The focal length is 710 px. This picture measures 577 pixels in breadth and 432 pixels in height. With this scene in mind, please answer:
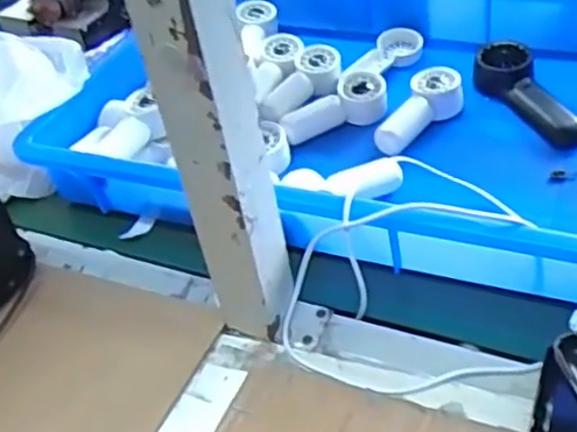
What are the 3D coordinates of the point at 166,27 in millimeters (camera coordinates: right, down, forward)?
(-62, -96, 361)

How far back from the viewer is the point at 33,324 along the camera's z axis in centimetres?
56.6

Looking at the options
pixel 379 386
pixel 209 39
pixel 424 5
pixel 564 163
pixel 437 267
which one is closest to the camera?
pixel 209 39

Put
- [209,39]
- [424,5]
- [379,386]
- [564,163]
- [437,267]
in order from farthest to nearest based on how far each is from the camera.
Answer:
[424,5] → [564,163] → [437,267] → [379,386] → [209,39]

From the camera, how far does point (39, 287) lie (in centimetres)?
58.5

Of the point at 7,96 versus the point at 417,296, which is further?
the point at 7,96

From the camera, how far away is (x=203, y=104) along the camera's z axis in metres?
0.39

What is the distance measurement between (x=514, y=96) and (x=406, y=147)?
0.431ft

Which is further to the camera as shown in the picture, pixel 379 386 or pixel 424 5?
pixel 424 5

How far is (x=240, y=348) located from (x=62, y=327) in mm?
143

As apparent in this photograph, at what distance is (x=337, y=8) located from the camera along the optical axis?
0.82m

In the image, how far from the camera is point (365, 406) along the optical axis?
461mm

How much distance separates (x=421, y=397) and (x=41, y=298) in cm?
30.8

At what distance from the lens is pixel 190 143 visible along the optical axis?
41.2 cm

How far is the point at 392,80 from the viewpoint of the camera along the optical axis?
73.1 cm

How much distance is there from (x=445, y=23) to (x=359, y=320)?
40.3 centimetres

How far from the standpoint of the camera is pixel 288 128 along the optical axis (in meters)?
0.68

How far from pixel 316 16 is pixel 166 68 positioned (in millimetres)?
495

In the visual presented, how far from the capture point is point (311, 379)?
482 millimetres

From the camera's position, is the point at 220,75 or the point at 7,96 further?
the point at 7,96

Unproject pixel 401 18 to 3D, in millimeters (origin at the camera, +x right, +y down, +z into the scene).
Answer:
(129, -227, 794)

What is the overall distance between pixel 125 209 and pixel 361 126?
0.786 feet

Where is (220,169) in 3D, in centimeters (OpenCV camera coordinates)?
(-3.9, -2.7, 41.7)
